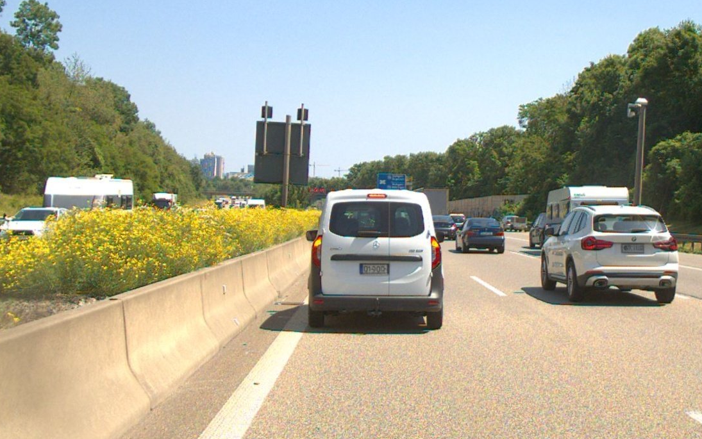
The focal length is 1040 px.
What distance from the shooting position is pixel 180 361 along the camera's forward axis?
930 centimetres

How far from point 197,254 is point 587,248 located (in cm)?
840

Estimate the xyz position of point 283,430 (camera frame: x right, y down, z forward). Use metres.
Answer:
(-0.47, 1.41, 7.31)

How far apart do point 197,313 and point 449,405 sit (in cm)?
355

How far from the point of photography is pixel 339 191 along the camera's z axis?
13.1 metres

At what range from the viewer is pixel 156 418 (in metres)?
7.72

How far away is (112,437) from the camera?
6.60m

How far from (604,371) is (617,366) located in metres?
0.31

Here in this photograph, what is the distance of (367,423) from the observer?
7.55 m

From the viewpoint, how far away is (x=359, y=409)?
8.15 m

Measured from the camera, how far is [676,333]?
13485 millimetres

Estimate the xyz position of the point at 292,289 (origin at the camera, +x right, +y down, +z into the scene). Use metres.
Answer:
(-1.17, 1.32, 20.68)

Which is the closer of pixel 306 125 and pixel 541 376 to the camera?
pixel 541 376

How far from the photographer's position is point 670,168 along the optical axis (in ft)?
257

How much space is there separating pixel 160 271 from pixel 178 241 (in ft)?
2.52

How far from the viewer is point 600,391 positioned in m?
8.91

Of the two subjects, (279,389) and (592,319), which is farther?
(592,319)

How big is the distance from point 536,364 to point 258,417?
3.72m

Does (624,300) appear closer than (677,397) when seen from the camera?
No

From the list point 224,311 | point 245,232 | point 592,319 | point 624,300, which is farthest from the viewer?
point 624,300

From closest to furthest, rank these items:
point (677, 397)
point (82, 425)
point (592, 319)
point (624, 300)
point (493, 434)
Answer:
point (82, 425), point (493, 434), point (677, 397), point (592, 319), point (624, 300)

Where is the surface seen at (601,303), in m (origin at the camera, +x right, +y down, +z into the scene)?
(4.36, 1.40, 17.83)

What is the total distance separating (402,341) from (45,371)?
6.89 metres
